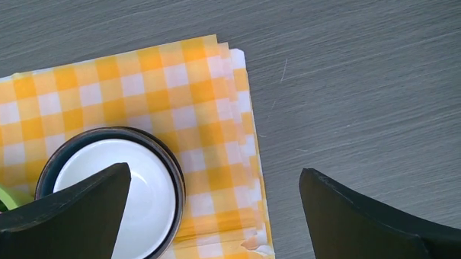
Do you know how far the fingertips are from the orange-and-white checked cloth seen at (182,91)? (Unit: centimeters)
21.3 centimetres.

Do you know how far the fingertips are from the white dish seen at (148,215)? (Unit: centimeters)
16.1 centimetres.

